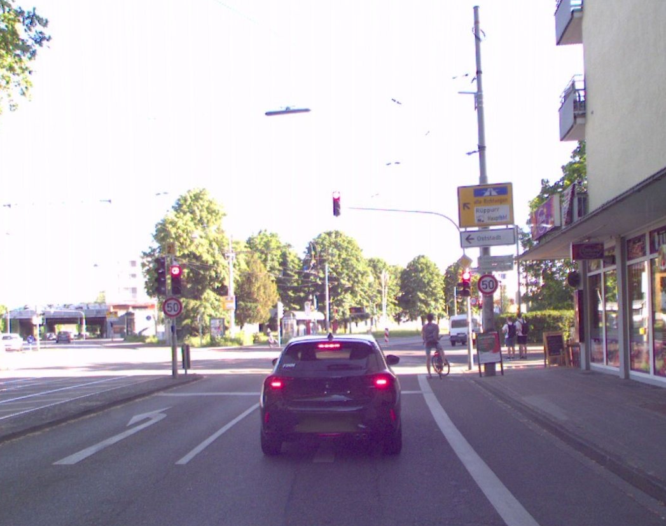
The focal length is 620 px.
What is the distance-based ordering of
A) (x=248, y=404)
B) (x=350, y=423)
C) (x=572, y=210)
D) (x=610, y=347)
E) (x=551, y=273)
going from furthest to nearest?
1. (x=551, y=273)
2. (x=572, y=210)
3. (x=610, y=347)
4. (x=248, y=404)
5. (x=350, y=423)

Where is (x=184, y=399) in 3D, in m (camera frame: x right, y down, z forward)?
(-3.21, 2.93, 13.14)

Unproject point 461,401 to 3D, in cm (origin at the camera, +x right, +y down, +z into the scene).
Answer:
(255, 271, 1193)

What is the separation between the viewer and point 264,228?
257 ft

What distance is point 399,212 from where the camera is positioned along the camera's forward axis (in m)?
21.1

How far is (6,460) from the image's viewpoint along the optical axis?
7.20m

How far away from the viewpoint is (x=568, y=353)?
1911 cm

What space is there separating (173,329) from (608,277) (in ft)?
186

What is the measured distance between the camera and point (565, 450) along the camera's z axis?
710cm

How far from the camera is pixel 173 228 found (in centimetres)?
5795

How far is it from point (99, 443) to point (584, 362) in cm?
1303

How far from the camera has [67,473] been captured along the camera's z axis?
6368 millimetres

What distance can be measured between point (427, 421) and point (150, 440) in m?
4.23

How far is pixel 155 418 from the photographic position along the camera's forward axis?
412 inches

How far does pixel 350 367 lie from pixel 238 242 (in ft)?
183

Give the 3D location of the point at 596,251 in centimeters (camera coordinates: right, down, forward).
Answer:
(591, -22, 1378)

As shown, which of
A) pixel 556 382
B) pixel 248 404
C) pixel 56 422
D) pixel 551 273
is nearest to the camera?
pixel 56 422

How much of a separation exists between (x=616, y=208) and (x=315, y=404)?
6.62m

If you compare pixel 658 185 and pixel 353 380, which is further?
pixel 658 185

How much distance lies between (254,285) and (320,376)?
2232 inches

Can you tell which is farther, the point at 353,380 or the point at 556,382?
the point at 556,382

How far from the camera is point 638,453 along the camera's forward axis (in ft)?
20.8

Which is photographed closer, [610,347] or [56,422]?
[56,422]
